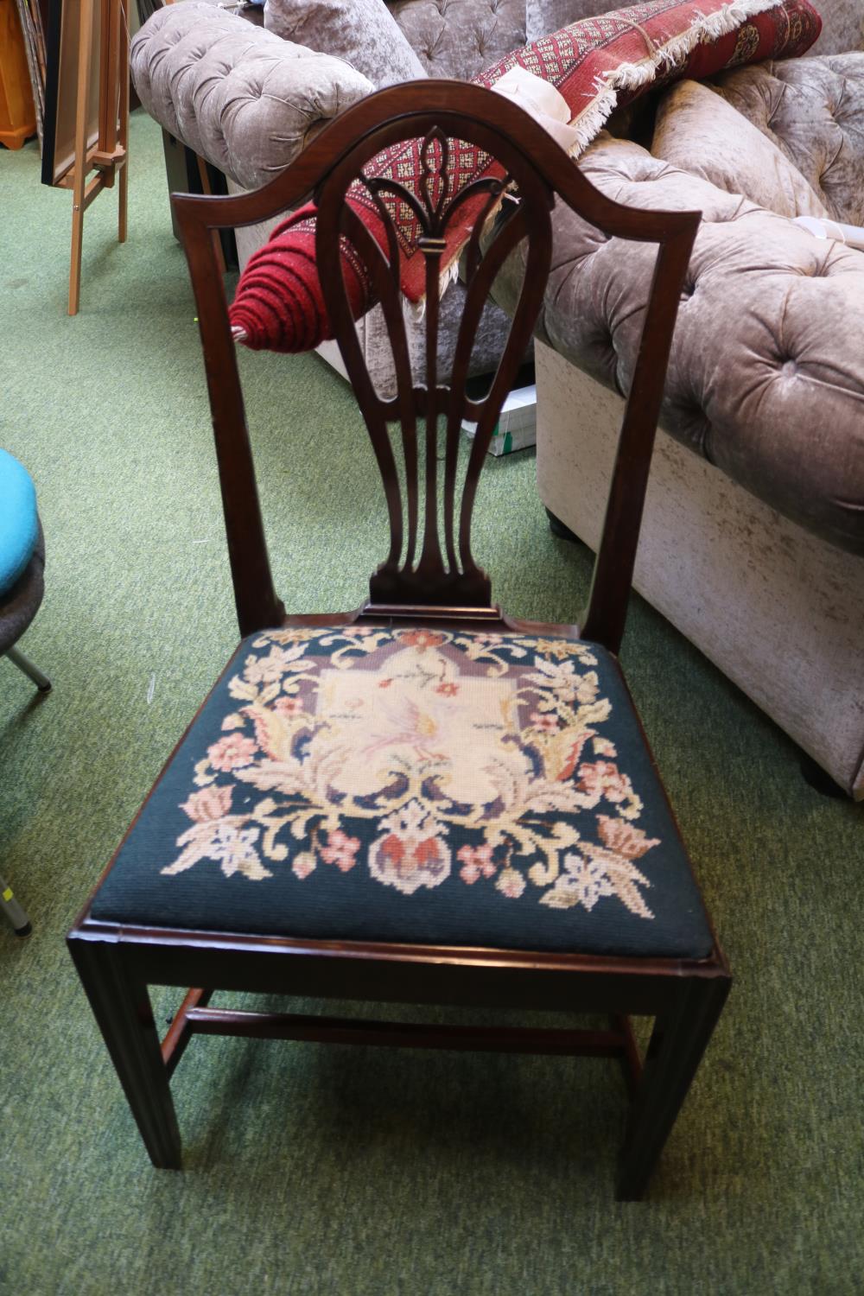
[INFO] sensor-to-upholstered seat cushion at (414,803) distance: 1.10 metres.
[INFO] camera range to the point at (746,382): 1.30 metres.
[INFO] the point at (761,372) depth from viewpoint: 1.29 metres.
